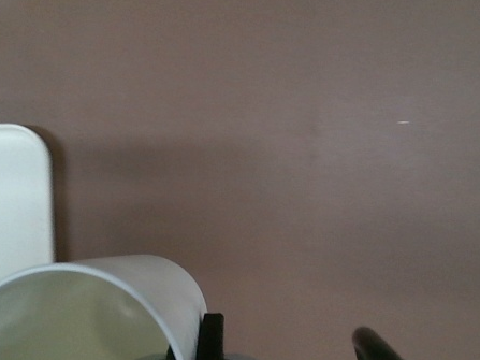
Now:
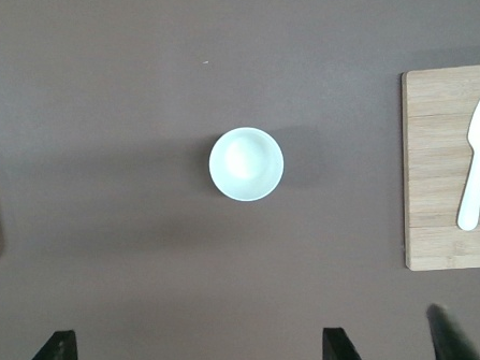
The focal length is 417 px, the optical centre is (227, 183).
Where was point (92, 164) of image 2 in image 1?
[218, 244]
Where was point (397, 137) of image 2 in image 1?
out of view
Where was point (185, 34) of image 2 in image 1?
[381, 79]
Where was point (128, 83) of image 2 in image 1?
[288, 136]
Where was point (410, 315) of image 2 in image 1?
out of view
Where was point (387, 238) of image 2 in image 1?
out of view
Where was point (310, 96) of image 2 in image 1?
out of view
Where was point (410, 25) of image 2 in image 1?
out of view
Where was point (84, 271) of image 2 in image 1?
out of view
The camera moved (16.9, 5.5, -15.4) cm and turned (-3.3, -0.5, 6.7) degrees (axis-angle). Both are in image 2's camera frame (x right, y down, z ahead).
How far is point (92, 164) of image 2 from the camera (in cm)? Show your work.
In image 1: (218, 244)
Lens distortion: small
Corrected for the turn = (218, 244) rotated by (3.3, 0.5, -6.7) degrees = (227, 220)
Parallax in x = 227 − 92 = 135 px
Pixels from centre = 227 − 227 = 0 px
Depth = (focal length × move right − pixels from centre × move ahead) / parallax = (417 × 16.9 − 0 × (-15.4)) / 135 = (7047.3 − 0) / 135 = 7047.3 / 135 = 52.2 cm
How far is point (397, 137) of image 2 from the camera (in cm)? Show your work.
In image 1: out of view, so can't triangulate
Estimated depth ≈ 49.5 cm
